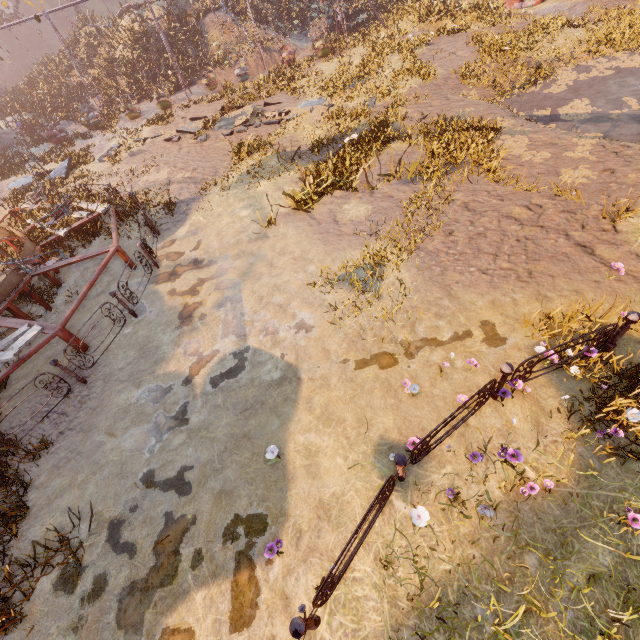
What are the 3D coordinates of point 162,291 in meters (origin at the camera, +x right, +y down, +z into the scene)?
(-4.46, -0.81, 9.05)

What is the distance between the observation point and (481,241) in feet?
24.5

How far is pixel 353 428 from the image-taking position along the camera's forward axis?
5383 millimetres

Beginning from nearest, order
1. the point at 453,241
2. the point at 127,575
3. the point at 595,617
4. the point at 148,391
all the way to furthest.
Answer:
the point at 595,617, the point at 127,575, the point at 148,391, the point at 453,241

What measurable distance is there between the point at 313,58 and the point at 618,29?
17.6 m

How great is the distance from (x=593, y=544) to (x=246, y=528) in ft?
15.0

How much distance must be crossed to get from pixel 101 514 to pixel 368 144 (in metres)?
12.7

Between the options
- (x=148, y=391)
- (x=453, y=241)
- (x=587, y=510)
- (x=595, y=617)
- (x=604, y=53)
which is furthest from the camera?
(x=604, y=53)

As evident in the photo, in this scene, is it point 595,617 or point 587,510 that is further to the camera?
point 587,510

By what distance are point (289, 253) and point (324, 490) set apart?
5.99 meters

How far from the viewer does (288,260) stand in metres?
8.62

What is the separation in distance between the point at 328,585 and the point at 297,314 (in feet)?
16.0

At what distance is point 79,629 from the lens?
14.5 ft

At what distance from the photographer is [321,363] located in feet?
20.9

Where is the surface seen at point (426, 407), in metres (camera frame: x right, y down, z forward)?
(1.76, 1.45, 5.30)

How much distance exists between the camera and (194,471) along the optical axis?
217 inches

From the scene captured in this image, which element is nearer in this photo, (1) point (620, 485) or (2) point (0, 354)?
(1) point (620, 485)

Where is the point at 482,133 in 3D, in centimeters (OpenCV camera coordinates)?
(515, -591, 1014)

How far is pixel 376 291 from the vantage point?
6.88 meters

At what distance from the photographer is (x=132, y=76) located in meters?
26.5

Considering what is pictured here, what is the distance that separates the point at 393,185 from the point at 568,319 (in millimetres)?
6172

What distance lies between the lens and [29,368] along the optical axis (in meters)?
8.69

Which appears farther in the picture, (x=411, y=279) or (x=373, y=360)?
(x=411, y=279)
